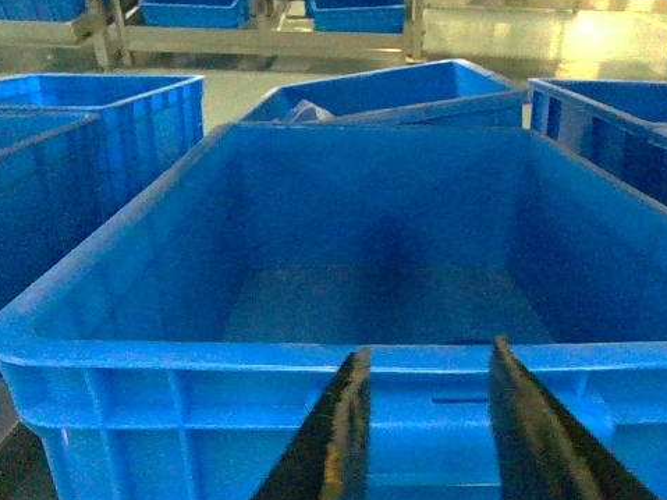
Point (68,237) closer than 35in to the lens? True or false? True.
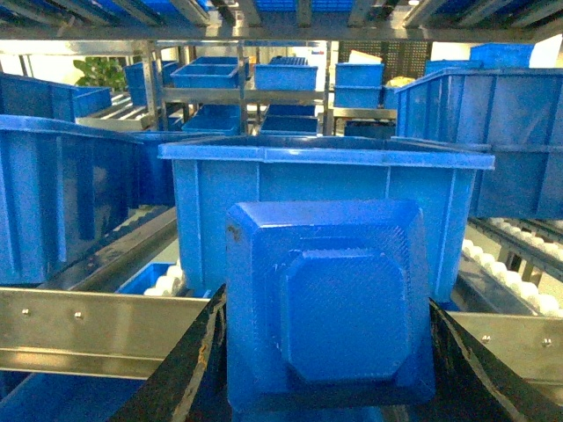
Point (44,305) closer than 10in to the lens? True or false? False.
